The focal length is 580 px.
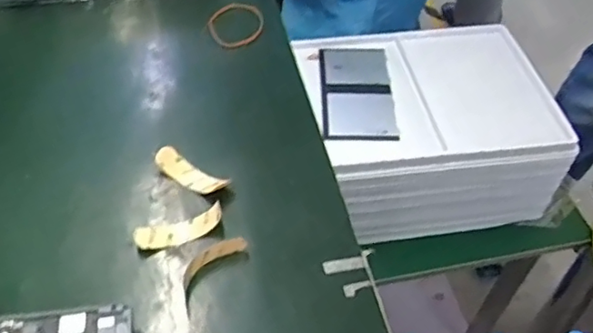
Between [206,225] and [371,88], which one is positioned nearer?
[206,225]

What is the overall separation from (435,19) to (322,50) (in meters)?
1.125

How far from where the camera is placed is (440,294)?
1.172 metres

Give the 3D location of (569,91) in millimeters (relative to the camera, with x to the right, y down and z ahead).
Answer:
(516, -142, 1097)

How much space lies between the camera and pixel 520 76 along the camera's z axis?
0.749 m

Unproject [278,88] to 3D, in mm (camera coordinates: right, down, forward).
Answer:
(-19, -85, 632)

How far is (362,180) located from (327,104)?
108 millimetres

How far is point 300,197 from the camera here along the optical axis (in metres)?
0.515

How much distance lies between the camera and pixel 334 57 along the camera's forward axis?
2.571 feet

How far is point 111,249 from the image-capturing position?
480 mm

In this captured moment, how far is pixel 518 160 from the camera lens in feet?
2.320

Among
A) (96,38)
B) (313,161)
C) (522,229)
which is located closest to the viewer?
(313,161)

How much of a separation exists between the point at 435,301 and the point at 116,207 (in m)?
0.836

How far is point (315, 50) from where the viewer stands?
793 millimetres

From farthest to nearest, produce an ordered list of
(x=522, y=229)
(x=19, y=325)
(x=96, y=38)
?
(x=522, y=229)
(x=96, y=38)
(x=19, y=325)

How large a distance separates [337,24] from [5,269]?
23.81 inches

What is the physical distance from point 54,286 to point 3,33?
0.357 metres

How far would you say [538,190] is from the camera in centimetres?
75.2

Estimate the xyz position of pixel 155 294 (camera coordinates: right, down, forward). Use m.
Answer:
(-0.114, 0.103, 0.469)

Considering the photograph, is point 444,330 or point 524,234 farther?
point 444,330

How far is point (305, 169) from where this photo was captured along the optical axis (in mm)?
538

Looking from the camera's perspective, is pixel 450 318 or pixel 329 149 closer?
pixel 329 149

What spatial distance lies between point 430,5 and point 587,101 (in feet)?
2.681
